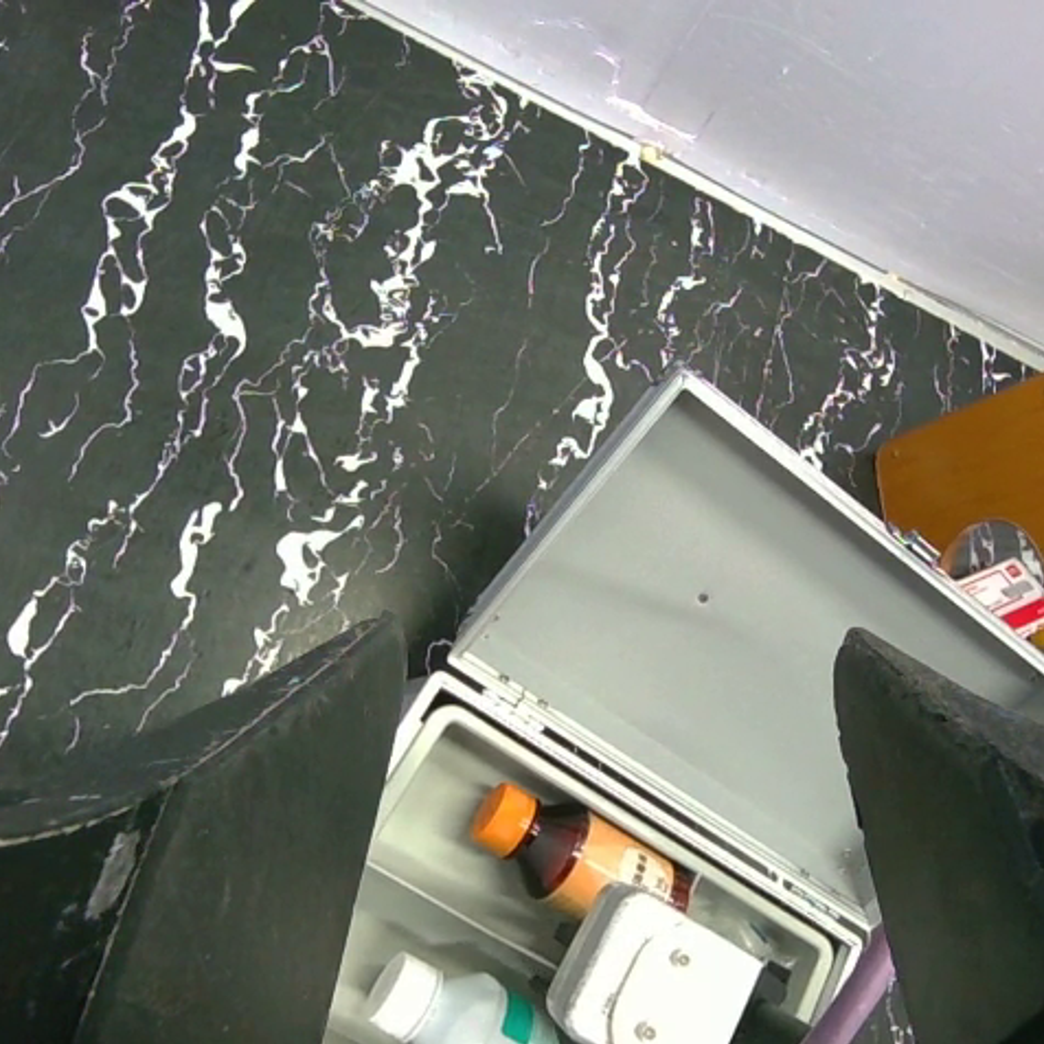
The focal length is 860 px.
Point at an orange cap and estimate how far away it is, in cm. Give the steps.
Position in the image: (505, 812)
Opposite edges: (488, 850), (518, 789)
Size in pixels = sqrt((518 - 488)^2 + (850 - 789)^2) = 68 px
Physical size ≈ 2.8 cm
Depth = focal length * physical size / size in pixels = 860 * 2.8 / 68 = 35.4 cm
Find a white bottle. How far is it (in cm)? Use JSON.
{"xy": [468, 1014], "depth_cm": 34.0}
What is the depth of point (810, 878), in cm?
42.1
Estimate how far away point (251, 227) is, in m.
0.486
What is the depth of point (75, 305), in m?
0.441
